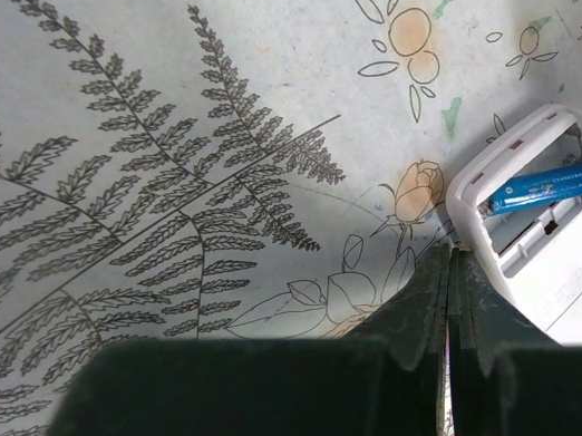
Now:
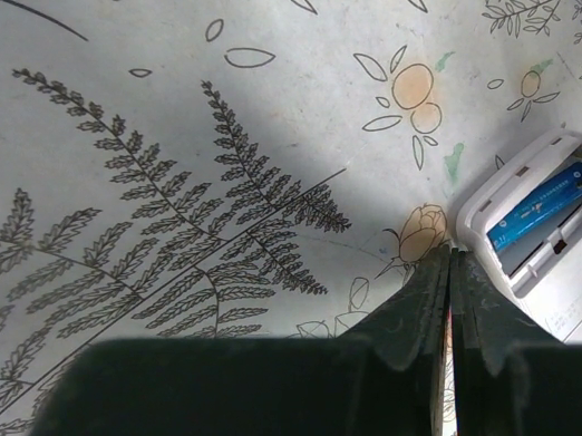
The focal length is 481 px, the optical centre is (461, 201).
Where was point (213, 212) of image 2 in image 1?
[199, 151]
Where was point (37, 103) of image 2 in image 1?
[5, 12]
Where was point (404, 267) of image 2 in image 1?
[399, 226]
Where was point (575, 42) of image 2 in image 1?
[574, 1]
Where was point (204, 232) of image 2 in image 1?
[189, 173]
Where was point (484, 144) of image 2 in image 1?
[482, 100]
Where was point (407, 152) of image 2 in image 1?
[404, 102]
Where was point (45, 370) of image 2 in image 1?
[13, 316]
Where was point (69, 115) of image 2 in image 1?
[41, 29]
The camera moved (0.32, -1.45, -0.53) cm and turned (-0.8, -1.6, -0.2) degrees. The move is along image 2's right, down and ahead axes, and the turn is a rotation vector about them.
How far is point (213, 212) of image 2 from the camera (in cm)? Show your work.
Match in image 1: (199, 151)
Lens distortion: small
Without the rotation = (199, 151) rotated by (0.8, 1.6, 0.2) degrees = (216, 144)
Shift in y = 144 - 212 = -68 px
Pixels from centre = 144 - 201 = -57 px
Depth = (focal length * move down - pixels from centre * move ahead) / shift = (481 * (-1.45) - (-57) * (-0.53)) / (-68) = (-697.45 - 30.21) / (-68) = -727.66 / (-68) = 10.7 cm
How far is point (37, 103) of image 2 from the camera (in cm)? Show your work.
Match in image 1: (5, 12)
Lens distortion: too large to triangulate
Depth by eye ≈ 8.3 cm
